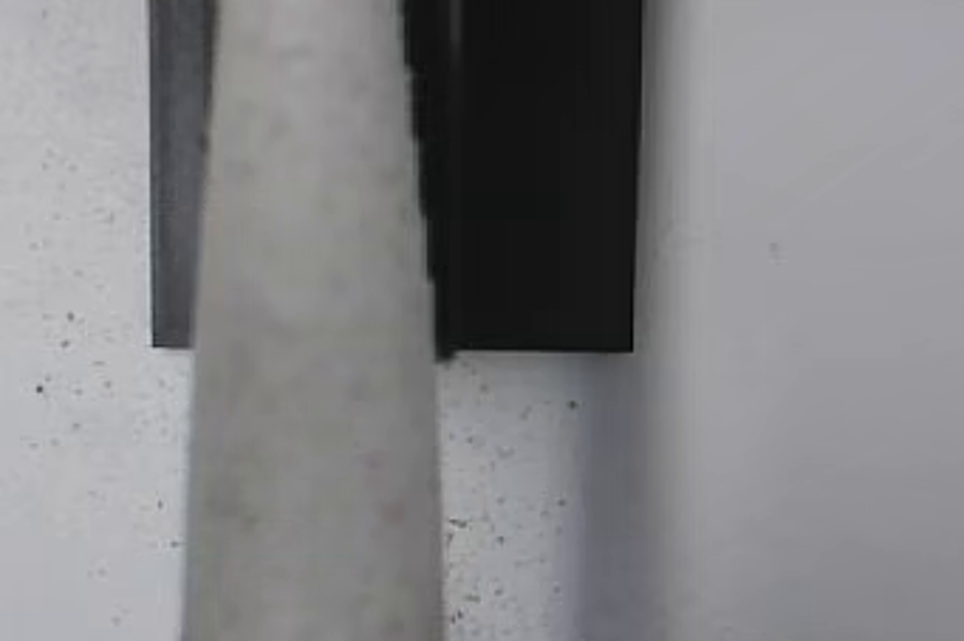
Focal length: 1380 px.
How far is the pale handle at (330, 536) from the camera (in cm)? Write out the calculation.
Actual size ≈ 1.7 cm
Opposite edges: (187, 536), (439, 536)
Size in pixels = 439 - 187 = 252 px
Distance = focal length * actual size / size in pixels = 1380 * 1.7 / 252 = 9.3 cm
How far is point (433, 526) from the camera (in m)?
0.097
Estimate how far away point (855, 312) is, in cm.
22.1
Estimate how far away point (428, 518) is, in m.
0.096
